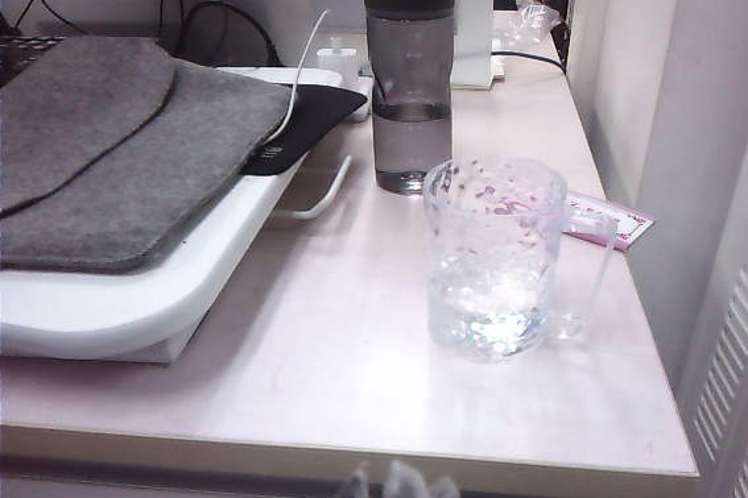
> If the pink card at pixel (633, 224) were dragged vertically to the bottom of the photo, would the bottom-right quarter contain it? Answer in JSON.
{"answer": "yes"}
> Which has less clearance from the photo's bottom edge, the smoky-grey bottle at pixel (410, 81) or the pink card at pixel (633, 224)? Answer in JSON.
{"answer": "the pink card"}
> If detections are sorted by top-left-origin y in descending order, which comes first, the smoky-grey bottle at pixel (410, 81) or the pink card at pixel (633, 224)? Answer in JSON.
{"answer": "the pink card"}
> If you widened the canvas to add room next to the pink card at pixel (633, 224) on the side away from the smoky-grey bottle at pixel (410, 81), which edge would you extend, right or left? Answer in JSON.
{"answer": "right"}
